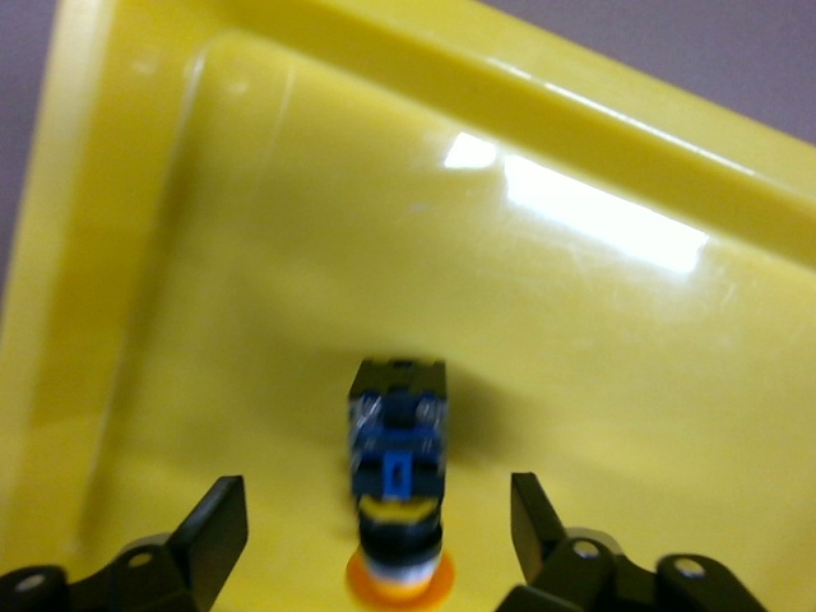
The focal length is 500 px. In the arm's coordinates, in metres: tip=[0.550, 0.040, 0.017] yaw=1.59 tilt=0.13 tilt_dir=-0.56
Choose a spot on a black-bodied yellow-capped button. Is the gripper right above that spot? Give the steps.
Black-bodied yellow-capped button: pixel (398, 491)
Where the gripper would land: (378, 487)
Offset right in the image: about 0.008 m
Offset up in the image: about 0.008 m
Image right, in the arm's axes = (cos(yaw), sin(yaw)) = (cos(1.59), sin(1.59)) = (-0.019, 1.000)
Image up, in the arm's axes = (-sin(yaw), cos(yaw)) = (-1.000, -0.019)
Move = offset right * image right + offset up * image up = 0.008 * (-0.019, 1.000) + 0.008 * (-1.000, -0.019) = (-0.008, 0.008) m
Target = tip + move = (0.550, 0.040) + (-0.008, 0.008) = (0.542, 0.048) m
Distance to move = sqrt((-0.008)^2 + 0.008^2) = 0.011 m
Lined up (within 0.02 m)? 0.011 < 0.02, so yes
